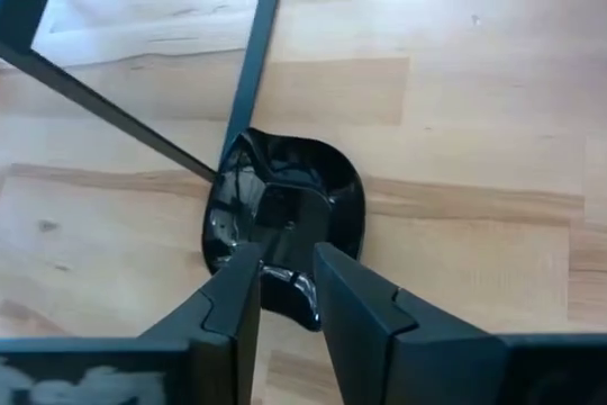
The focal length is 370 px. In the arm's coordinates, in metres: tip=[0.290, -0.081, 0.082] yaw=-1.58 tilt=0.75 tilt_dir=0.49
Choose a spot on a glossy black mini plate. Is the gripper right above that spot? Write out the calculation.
Glossy black mini plate: pixel (286, 203)
Going straight down, the gripper lands at: (353, 281)
Gap right in the image ≈ -0.030 m
Gap up in the image ≈ 0.041 m
Image right, in the arm's axes = (cos(yaw), sin(yaw)) = (cos(-1.58), sin(-1.58)) = (-0.009, -1.000)
Image up, in the arm's axes = (-sin(yaw), cos(yaw)) = (1.000, -0.009)
Move = gap right · image right + gap up · image up = -0.030 · (-0.009, -1.000) + 0.041 · (1.000, -0.009) = (0.041, 0.030) m
New position = tip + move = (0.290, -0.081) + (0.041, 0.030) = (0.331, -0.051) m
Length of the move = √(0.041² + 0.030²) = 0.051 m
Lined up (within 0.02 m)? 0.051 ≥ 0.02, so no
